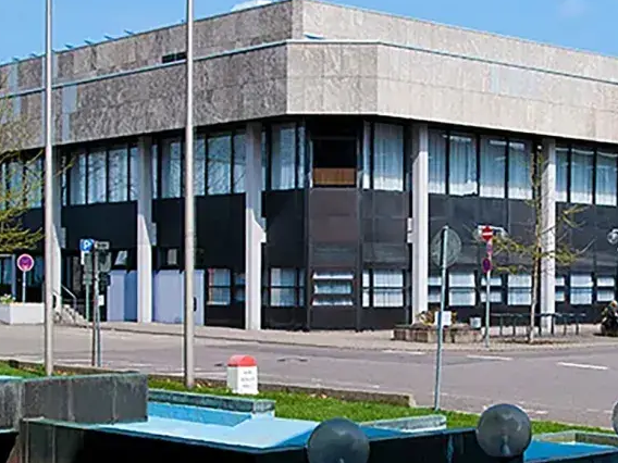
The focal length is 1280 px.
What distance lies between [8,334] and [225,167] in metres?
10.7

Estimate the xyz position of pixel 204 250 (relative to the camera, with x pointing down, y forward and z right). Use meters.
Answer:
(0.73, 49.15, -3.97)

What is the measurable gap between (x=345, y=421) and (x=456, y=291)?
39.9m

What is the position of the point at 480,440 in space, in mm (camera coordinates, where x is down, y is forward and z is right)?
(1546, 9353, 1262)

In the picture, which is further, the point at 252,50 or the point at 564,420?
the point at 252,50

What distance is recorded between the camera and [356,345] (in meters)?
38.8

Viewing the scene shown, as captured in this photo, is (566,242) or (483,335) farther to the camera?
(566,242)

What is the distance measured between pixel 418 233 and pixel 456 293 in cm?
306

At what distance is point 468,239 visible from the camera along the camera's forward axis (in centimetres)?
4752

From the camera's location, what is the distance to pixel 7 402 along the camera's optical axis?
1212 centimetres

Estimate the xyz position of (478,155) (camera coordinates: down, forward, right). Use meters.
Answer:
(-2.88, 48.44, 6.43)

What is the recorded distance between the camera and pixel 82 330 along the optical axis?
4597 cm

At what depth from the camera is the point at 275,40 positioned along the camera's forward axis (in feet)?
166

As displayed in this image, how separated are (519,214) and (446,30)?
925cm

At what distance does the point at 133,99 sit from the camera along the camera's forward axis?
5114 cm

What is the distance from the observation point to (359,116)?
1774 inches

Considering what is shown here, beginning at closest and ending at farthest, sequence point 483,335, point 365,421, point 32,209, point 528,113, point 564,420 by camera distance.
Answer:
point 365,421, point 564,420, point 483,335, point 528,113, point 32,209

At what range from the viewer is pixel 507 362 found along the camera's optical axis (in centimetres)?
3149

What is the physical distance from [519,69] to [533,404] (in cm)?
2871

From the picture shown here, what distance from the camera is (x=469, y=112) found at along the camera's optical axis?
46608 mm

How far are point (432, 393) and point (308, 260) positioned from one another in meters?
22.4

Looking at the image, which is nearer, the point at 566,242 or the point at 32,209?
the point at 566,242

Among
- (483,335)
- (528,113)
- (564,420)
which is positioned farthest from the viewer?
(528,113)
